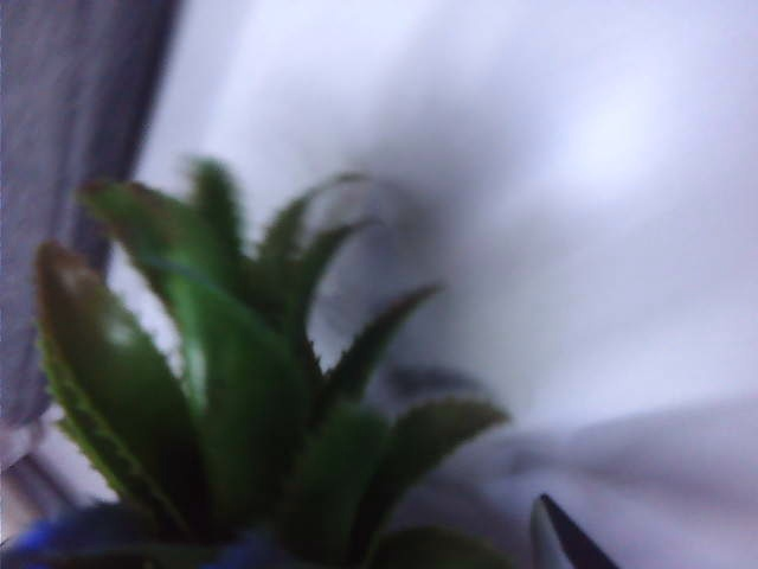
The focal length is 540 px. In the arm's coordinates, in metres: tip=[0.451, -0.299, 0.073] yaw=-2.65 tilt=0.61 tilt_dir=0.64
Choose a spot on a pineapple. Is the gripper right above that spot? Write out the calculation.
Pineapple: at (249, 461)
Spot straight below the gripper: (443, 382)
Error right in the image ≈ -0.006 m
Error up in the image ≈ 0.018 m (measured in the arm's xy plane; from this camera angle, the point appears below the landing spot)
Image right, in the arm's axes = (cos(yaw), sin(yaw)) = (cos(-2.65), sin(-2.65)) = (-0.882, -0.472)
Image up, in the arm's axes = (-sin(yaw), cos(yaw)) = (0.472, -0.882)
Move = error right × image right + error up × image up = -0.006 × (-0.882, -0.472) + 0.018 × (0.472, -0.882) = (0.014, -0.013) m
Target = tip + move = (0.451, -0.299) + (0.014, -0.013) = (0.465, -0.312) m
Length of the move = √(0.014² + (-0.013)²) = 0.019 m
Lined up (within 0.02 m)? 0.019 < 0.02, so yes
